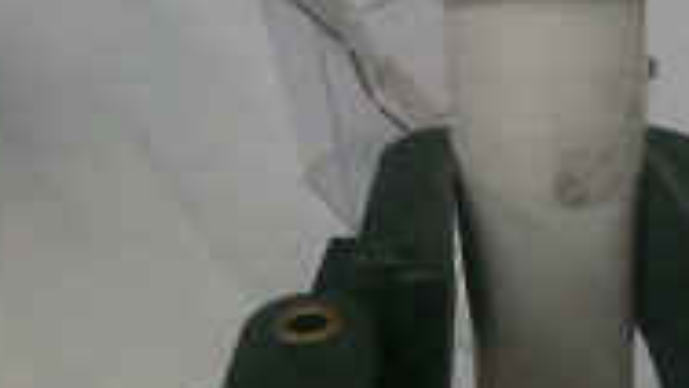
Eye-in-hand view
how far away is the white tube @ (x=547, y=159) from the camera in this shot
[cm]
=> 8.3 cm
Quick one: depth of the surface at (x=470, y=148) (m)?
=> 0.089 m
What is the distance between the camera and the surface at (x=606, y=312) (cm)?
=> 8.8 cm
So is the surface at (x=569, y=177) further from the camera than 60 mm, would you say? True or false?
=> True
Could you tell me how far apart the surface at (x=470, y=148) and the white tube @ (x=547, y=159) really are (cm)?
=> 1.0 cm
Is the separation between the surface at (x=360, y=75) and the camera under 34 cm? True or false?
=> True
